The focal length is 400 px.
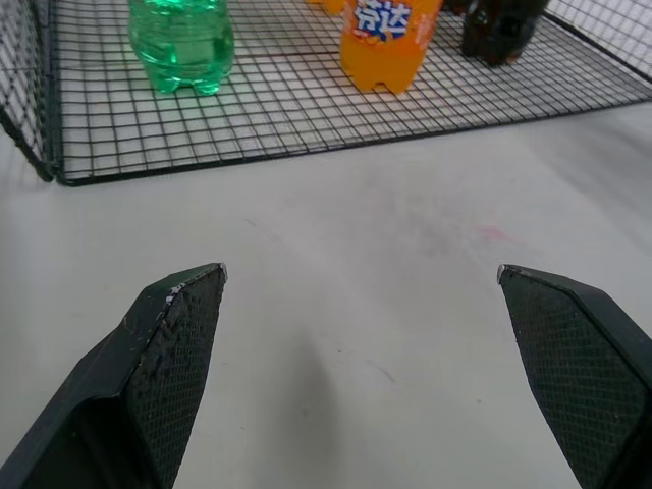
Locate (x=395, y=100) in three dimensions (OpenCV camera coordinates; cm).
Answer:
(5.0, -10.4, 28.9)

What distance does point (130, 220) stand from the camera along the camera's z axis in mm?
179

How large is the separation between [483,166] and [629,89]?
0.23m

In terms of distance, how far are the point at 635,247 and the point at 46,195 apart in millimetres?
303

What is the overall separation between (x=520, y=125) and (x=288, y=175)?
184 mm

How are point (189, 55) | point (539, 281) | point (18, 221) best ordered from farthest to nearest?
point (189, 55)
point (18, 221)
point (539, 281)

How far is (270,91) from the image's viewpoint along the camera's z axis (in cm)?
27.1

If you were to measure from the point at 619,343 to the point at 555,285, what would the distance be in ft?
0.06

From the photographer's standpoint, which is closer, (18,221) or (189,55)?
(18,221)

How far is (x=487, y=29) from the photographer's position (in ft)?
1.06

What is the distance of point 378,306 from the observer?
0.17 m

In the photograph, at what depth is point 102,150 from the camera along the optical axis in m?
0.21

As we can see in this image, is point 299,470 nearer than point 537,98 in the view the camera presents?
Yes

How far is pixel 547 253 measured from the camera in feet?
0.69

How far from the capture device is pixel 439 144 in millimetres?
259

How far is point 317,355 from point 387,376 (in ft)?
0.09

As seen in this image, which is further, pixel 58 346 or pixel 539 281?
pixel 58 346

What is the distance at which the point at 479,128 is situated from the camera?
0.917 ft

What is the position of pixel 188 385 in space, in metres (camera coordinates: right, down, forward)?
(-0.026, 0.027, 0.078)

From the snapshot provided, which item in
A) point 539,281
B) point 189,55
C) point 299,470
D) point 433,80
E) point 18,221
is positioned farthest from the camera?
point 433,80

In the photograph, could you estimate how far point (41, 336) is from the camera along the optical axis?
13.9 cm

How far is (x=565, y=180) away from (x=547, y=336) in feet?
0.70

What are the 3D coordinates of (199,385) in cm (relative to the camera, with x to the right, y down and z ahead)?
(-2.6, 2.9, 8.3)
